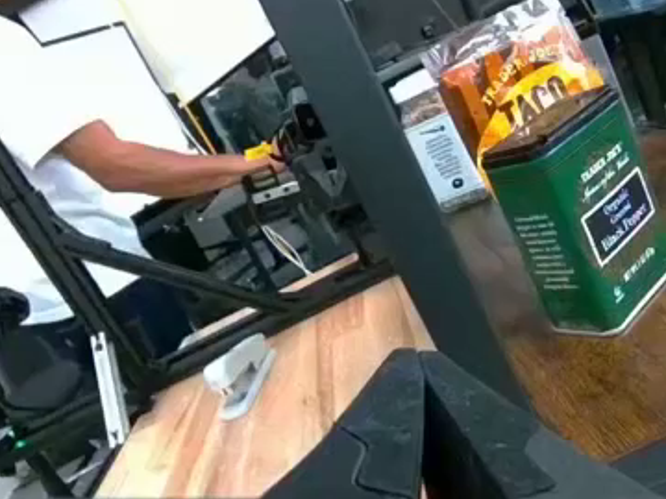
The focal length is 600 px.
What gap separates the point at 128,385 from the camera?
802 mm

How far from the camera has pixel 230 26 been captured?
10.671 feet

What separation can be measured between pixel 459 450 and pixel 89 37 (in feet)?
11.019

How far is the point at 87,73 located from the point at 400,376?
3.233 meters

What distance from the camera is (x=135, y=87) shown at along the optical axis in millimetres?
3118

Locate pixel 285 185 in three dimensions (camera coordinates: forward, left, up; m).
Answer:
(0.608, 0.047, 0.063)

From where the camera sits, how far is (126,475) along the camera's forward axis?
613 millimetres

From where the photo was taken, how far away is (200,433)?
2.041ft

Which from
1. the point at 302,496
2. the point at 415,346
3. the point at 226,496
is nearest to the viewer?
the point at 302,496

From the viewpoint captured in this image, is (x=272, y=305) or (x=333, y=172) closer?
(x=333, y=172)

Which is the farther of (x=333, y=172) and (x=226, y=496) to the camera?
(x=333, y=172)

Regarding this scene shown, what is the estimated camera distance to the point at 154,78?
3240 millimetres

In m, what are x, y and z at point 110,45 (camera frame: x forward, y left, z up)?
(3.085, 1.111, 1.019)

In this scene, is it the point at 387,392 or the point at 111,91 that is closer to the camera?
the point at 387,392

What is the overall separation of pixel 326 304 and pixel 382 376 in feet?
2.257

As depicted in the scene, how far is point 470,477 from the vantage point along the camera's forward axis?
0.068 metres

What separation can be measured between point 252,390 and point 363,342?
131 mm

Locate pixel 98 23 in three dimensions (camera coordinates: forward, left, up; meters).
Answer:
(3.251, 1.228, 1.189)

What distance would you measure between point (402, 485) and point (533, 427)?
21 millimetres

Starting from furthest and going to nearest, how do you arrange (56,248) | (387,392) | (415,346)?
1. (56,248)
2. (415,346)
3. (387,392)

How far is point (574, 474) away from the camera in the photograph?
2.36 inches

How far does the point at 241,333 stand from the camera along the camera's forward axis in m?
0.807

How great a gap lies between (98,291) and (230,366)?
259 mm
